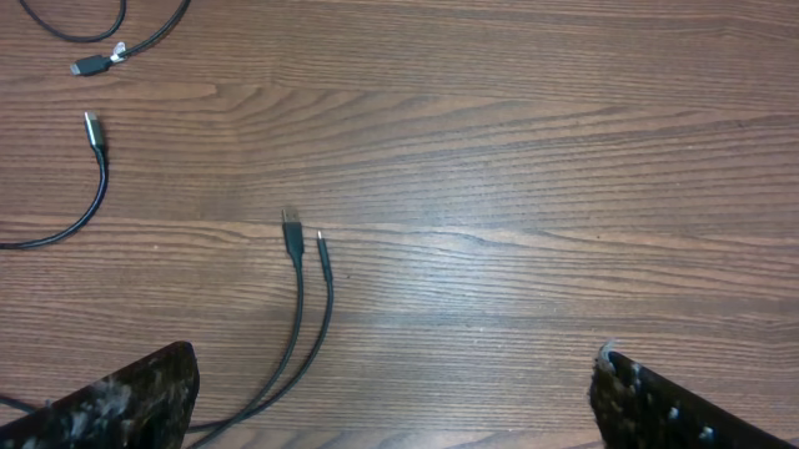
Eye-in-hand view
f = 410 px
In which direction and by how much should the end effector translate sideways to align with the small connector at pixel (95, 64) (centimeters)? 26.4 centimeters to the left.
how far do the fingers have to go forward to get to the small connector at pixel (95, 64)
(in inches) I'd say 11.9 inches.
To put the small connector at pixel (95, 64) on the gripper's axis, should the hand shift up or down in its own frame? Move up.
